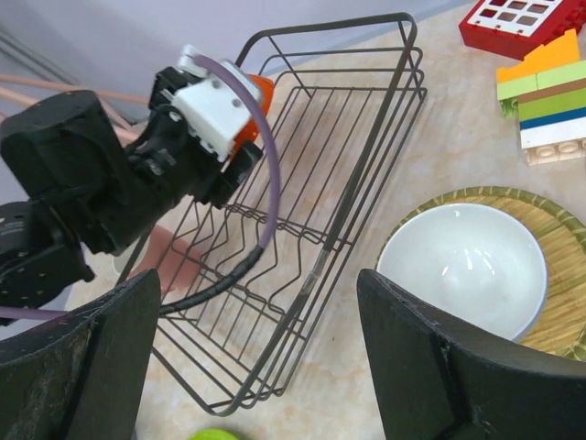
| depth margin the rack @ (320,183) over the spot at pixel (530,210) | 17.0 centimetres |
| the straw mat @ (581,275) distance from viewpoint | 30.1 centimetres |
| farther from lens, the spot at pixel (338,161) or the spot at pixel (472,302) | the spot at pixel (338,161) |
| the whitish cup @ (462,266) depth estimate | 34.4 centimetres |
